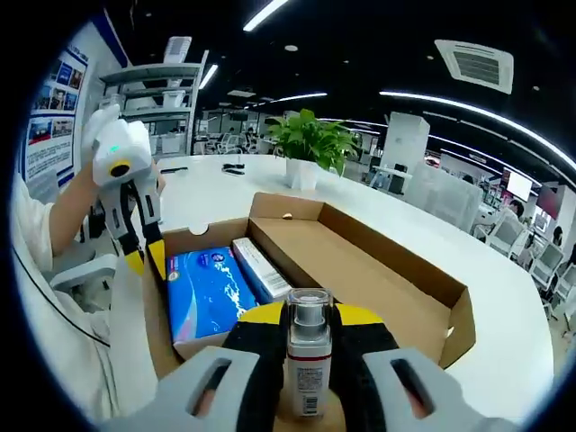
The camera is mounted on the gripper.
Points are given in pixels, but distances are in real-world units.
spatial distance pixel column 393, row 285 to pixel column 428, row 78:
3.61 m
pixel column 252, row 148 to pixel column 243, row 274 straight line:
5.79 m
measured depth of pixel column 428, row 78:
1.97 m
pixel column 243, row 274 distance to camera:
0.22 m
camera range to pixel column 393, row 285:
0.21 m
pixel column 280, row 109 distance from viewpoint:
5.07 m
